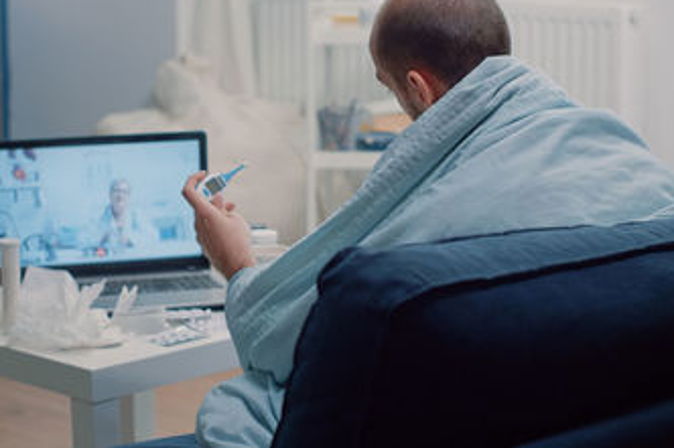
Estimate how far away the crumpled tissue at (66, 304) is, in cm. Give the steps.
Endpoints: (8, 335), (123, 335)
Physical size ≈ 15.5 cm
Apparent size = 123 − 8 = 115 px
Focal length ≈ 1620 px
Depth = focal length × physical size ÷ apparent size = 1620 × 15.5 ÷ 115 = 218.3 cm
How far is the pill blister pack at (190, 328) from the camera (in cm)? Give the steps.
Endpoints: (151, 337), (213, 333)
Physical size ≈ 8.9 cm
Apparent size = √((213 − 151)² + (337 − 333)²) = 62 px
Depth = focal length × physical size ÷ apparent size = 1620 × 8.9 ÷ 62 = 232.5 cm
